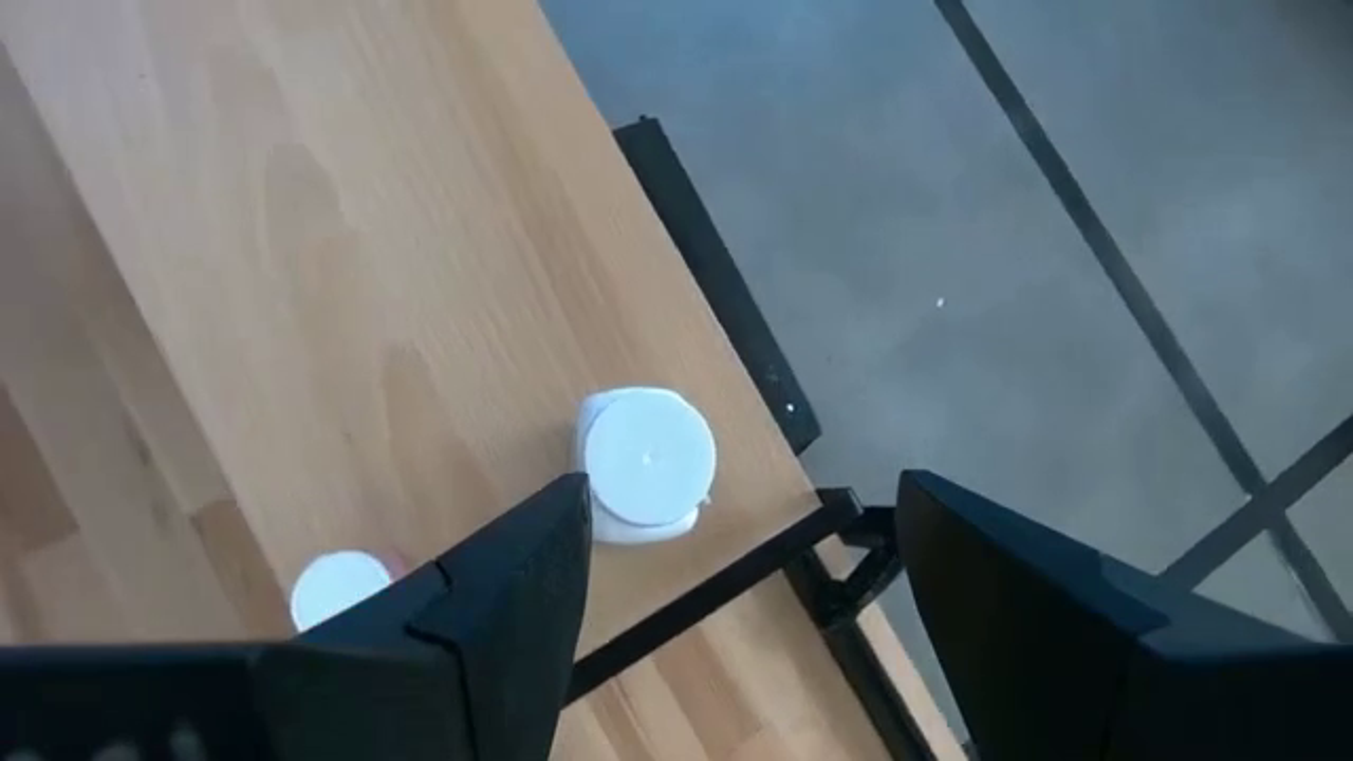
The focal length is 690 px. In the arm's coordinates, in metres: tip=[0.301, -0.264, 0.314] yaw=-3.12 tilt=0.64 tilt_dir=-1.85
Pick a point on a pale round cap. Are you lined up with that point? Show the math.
Pale round cap: at (650, 436)
Where the gripper would land if lowered straight down: (660, 524)
Offset right in the picture ≈ -0.003 m
Offset up in the picture ≈ 0.024 m
Picture right, in the arm's axes = (cos(yaw), sin(yaw)) = (cos(-3.12), sin(-3.12)) = (-1.000, -0.022)
Picture up, in the arm's axes = (-sin(yaw), cos(yaw)) = (0.022, -1.000)
Move = offset right × picture right + offset up × picture up = -0.003 × (-1.000, -0.022) + 0.024 × (0.022, -1.000) = (0.004, -0.024) m
New position = tip + move = (0.301, -0.264) + (0.004, -0.024) = (0.305, -0.288) m
Distance to move = √(0.004² + (-0.024)²) = 0.024 m
Lined up (within 0.02 m)? 0.024 ≥ 0.02, so no
